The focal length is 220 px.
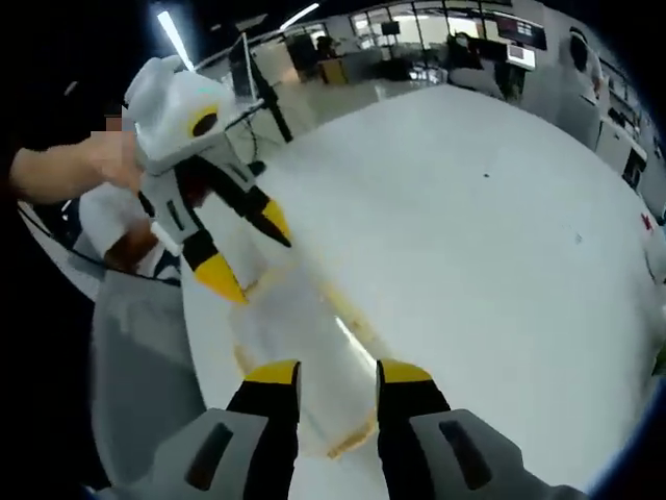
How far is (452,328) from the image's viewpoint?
210 millimetres

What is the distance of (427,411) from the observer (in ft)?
0.210

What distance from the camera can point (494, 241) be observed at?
25.0 cm

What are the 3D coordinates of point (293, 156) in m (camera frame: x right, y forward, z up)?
(-0.111, 0.524, 0.260)

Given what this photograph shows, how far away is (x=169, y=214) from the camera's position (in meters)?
0.127

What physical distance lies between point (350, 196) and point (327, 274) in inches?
6.09

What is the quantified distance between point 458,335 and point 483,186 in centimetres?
26.4

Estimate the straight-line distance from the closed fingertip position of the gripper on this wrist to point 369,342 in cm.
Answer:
11.2

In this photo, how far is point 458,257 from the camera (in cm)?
25.4

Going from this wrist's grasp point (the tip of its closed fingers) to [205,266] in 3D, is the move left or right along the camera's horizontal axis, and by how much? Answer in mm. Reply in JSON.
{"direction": "left", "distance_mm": 110}

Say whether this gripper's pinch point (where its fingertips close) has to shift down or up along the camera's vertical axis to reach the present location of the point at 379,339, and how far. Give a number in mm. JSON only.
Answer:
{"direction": "down", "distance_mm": 35}

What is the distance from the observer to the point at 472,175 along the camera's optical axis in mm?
329

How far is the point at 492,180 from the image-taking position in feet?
1.020

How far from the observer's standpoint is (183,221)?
13.6cm

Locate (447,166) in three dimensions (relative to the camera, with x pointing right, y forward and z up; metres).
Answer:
(0.214, 0.358, 0.174)

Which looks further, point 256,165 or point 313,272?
point 256,165

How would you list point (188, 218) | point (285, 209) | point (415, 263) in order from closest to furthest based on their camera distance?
point (188, 218)
point (415, 263)
point (285, 209)

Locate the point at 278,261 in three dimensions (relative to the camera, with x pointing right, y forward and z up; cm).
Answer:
(-8.9, 32.8, -0.8)

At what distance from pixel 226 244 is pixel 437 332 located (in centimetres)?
38.6

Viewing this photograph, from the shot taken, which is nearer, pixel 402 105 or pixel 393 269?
pixel 393 269

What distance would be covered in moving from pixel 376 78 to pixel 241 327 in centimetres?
520.5

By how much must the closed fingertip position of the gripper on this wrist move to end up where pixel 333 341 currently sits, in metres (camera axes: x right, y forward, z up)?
(-0.015, 0.113, -0.042)

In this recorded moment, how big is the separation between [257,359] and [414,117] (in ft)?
2.244

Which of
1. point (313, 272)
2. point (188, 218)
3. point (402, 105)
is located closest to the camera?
point (188, 218)

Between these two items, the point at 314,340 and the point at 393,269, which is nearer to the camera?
the point at 314,340

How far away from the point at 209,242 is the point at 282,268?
17.4 centimetres

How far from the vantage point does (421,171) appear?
366 mm
